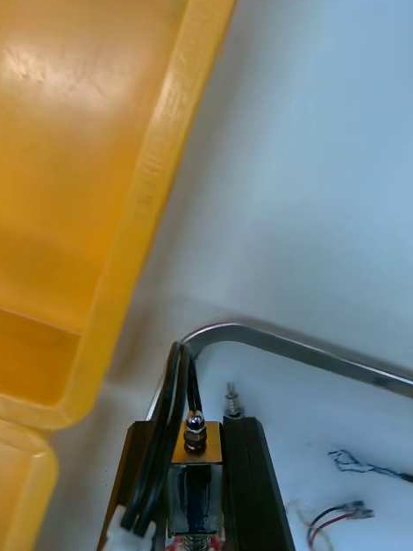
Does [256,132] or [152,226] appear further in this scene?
[256,132]

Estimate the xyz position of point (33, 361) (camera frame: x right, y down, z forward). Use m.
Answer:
(-0.099, 0.049, 0.195)

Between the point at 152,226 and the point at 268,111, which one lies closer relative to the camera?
the point at 152,226

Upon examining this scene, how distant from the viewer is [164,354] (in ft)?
0.79

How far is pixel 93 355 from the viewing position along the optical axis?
0.532 ft

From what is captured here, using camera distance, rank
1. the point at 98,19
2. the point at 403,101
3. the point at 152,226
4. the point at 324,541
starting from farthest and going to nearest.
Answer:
the point at 324,541 > the point at 403,101 > the point at 98,19 > the point at 152,226

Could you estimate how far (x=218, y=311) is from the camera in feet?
0.76

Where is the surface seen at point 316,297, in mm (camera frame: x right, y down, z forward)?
(73, 15, 232)

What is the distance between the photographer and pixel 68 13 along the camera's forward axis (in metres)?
0.18

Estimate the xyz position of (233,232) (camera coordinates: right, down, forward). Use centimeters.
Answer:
(1.7, -2.7, 21.7)

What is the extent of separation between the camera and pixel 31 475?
18.2cm

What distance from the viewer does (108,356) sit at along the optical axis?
0.16 metres

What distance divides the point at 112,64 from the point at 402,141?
0.17 metres

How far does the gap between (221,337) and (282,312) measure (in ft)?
0.18

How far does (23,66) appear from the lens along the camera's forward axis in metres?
0.18

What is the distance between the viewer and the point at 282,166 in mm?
207

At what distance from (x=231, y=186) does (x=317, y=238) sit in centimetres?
6.5

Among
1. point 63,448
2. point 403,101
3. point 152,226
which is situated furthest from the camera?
point 63,448

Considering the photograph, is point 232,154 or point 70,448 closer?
point 232,154

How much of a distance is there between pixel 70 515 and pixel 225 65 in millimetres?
345

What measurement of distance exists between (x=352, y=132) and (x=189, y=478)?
20.0 centimetres

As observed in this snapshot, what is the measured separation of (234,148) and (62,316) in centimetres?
15.4

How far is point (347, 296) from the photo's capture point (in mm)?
233
